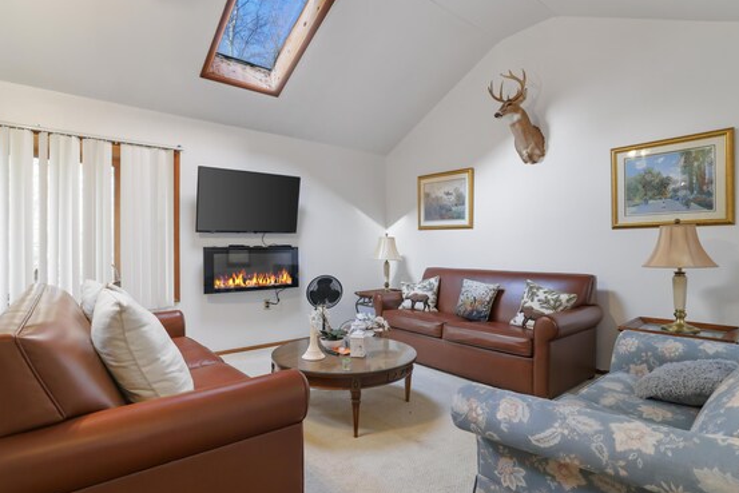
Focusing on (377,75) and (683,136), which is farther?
(377,75)

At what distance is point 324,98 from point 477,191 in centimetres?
203

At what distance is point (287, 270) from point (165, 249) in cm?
133

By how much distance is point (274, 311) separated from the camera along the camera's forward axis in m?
4.65

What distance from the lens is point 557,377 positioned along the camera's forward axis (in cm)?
300

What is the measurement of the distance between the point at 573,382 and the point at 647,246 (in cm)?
131

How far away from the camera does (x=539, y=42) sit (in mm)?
3967

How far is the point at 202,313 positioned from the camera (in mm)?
4148

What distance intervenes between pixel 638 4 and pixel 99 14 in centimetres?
406

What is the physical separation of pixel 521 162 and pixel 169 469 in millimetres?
3994

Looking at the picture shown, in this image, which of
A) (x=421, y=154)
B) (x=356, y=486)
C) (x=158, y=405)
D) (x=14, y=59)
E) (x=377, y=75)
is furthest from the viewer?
(x=421, y=154)

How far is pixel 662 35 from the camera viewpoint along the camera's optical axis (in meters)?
3.22

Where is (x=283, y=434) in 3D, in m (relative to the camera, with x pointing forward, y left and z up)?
(1.46, 0.32, -0.70)

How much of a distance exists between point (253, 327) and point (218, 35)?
294 cm

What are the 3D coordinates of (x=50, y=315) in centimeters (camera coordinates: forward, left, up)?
(134, 107, -23)

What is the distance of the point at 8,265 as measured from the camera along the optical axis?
10.3ft

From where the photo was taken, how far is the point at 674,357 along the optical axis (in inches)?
82.0

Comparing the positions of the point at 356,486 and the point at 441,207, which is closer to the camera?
the point at 356,486

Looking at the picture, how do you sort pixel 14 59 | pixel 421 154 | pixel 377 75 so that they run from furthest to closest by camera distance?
pixel 421 154 > pixel 377 75 > pixel 14 59

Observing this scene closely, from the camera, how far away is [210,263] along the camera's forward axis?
4.13 meters

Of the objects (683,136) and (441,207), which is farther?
(441,207)

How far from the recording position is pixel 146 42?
326 centimetres

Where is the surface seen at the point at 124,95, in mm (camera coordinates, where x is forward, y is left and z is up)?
(3612, 2216, 1368)
